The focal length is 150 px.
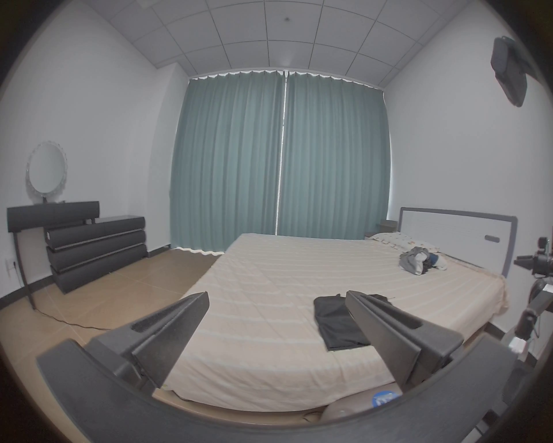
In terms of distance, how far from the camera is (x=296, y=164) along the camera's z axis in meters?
1.908

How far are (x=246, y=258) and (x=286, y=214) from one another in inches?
46.84

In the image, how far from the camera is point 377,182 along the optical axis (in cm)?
191.2

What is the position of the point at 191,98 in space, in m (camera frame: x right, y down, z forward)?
(-1.360, -1.989, 1.780)

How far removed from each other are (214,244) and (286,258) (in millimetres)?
1483

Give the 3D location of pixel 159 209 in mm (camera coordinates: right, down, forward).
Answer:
(-1613, -174, 1766)

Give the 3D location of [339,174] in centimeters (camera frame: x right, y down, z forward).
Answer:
(87.6, -65.3, 190.9)

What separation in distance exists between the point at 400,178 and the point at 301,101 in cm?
176.2

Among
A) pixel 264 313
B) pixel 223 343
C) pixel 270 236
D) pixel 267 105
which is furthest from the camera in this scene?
pixel 267 105

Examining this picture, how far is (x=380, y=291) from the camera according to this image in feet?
1.820

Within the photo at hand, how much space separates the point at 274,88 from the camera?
5.752 ft

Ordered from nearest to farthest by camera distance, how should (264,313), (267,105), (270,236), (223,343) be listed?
(223,343), (264,313), (270,236), (267,105)

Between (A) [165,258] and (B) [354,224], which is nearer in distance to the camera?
(A) [165,258]

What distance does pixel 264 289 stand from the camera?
575 mm

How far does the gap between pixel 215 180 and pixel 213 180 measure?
0.119 ft

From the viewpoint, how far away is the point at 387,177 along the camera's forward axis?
6.206 feet

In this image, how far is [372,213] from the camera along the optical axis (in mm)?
1990

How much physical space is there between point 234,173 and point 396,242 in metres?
2.097

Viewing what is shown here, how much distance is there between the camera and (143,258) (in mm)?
1541

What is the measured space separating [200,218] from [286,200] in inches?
48.87

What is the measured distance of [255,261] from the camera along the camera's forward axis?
0.874m

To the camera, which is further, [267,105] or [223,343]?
[267,105]

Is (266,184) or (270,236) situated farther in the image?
(266,184)
